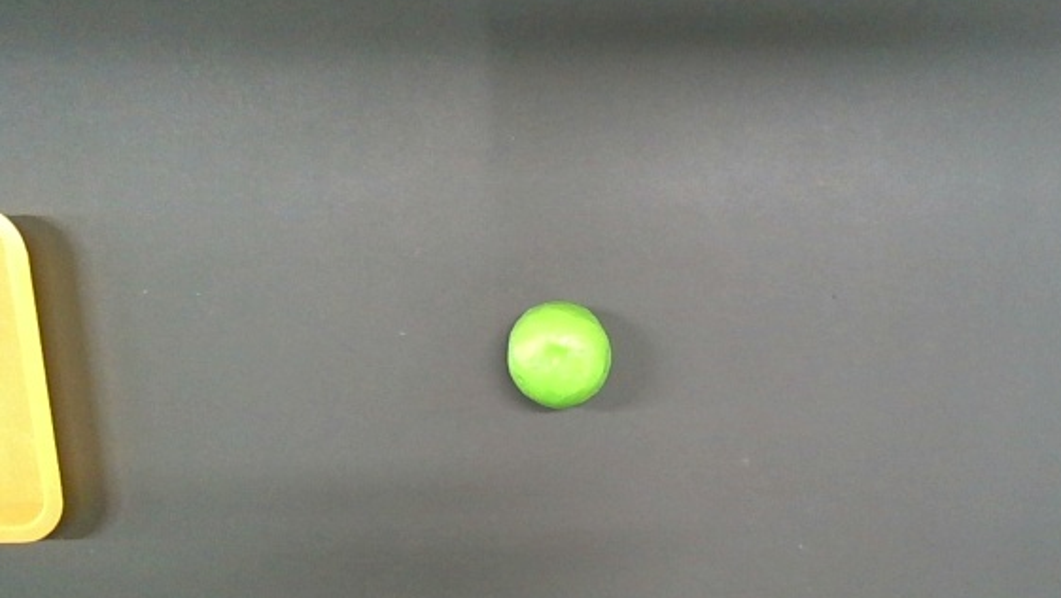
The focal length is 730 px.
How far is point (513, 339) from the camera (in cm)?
52.6
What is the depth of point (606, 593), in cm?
61.8
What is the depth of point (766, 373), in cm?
58.7
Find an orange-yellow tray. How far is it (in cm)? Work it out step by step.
Position in the image: (31, 491)
Opposite edges: (31, 279), (31, 540)
Size in pixels = 540 - 279 = 261 px
Real size ≈ 21.2 cm
Distance from the camera = focal length * real size / size in pixels = 730 * 21.2 / 261 = 59.3 cm
